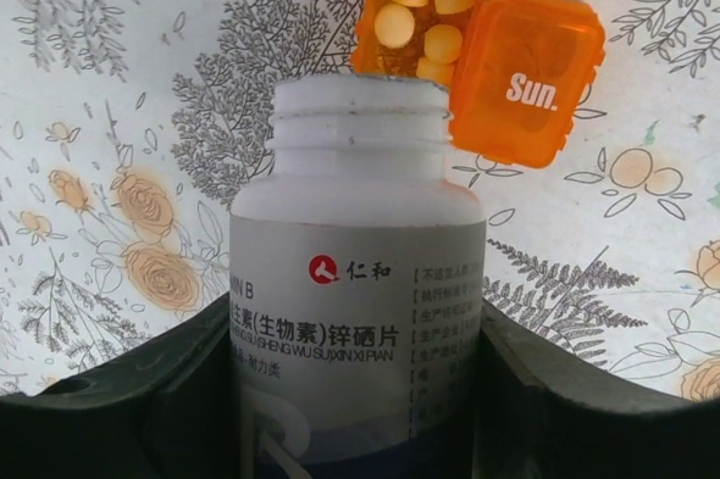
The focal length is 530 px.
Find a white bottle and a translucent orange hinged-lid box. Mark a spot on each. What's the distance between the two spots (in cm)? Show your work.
White bottle: pixel (358, 233), depth ≈ 8.3 cm
Translucent orange hinged-lid box: pixel (505, 44), depth ≈ 12.2 cm
Offset across the image ≈ 5.5 cm
Depth offset = 12.2 - 8.3 = 3.9 cm
Distance = sqrt(offset across the image^2 + depth offset^2) = sqrt(5.5^2 + 3.9^2) = 6.7 cm
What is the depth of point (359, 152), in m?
0.09
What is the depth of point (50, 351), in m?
0.31
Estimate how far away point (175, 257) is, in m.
0.23
